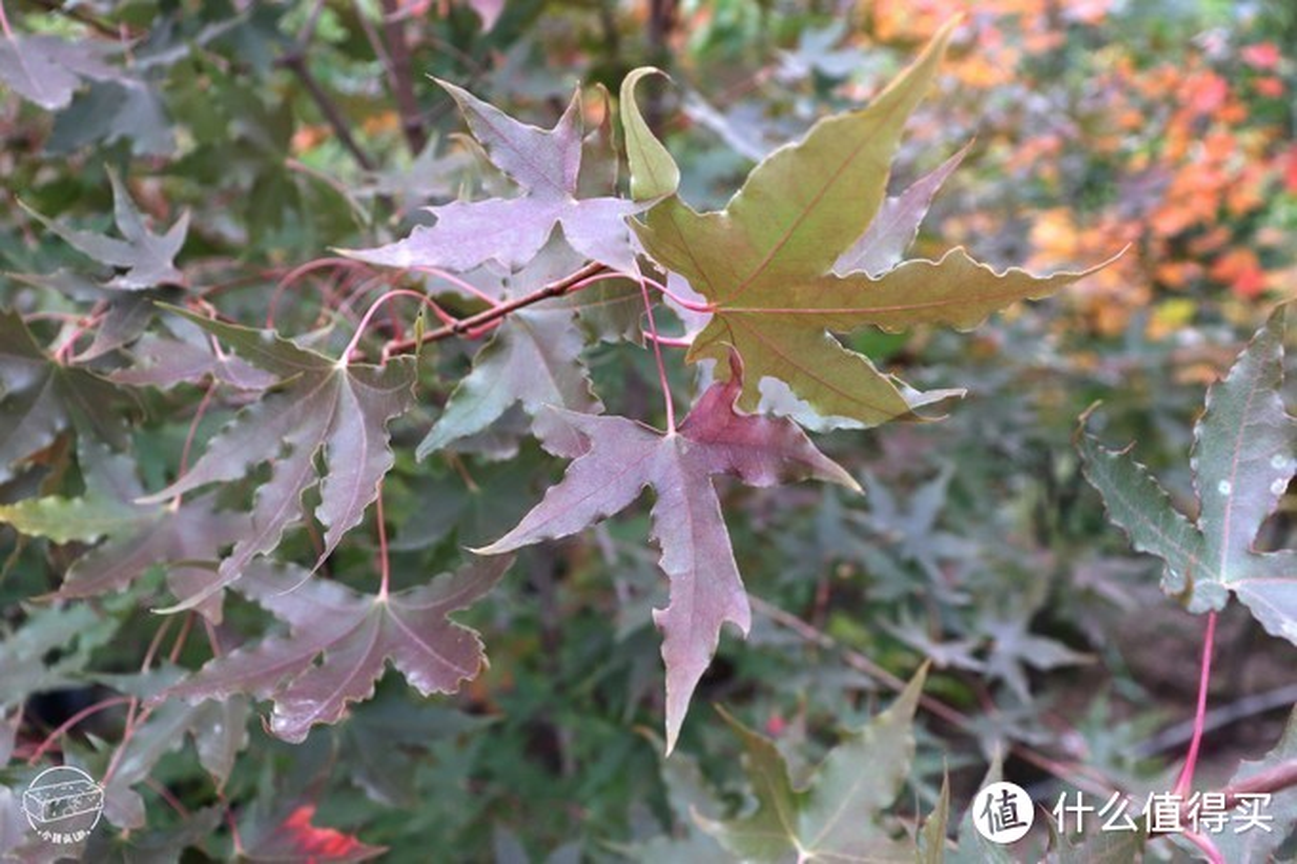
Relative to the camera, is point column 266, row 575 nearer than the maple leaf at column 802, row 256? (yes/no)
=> No
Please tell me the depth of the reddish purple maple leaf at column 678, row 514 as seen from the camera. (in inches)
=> ~11.5 inches
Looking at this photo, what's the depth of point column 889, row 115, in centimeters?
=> ~25.0 centimeters
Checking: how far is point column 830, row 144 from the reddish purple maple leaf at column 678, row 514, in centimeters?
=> ~7.9 centimeters
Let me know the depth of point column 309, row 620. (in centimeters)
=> ~35.6 centimeters
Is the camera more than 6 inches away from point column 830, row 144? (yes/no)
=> Yes
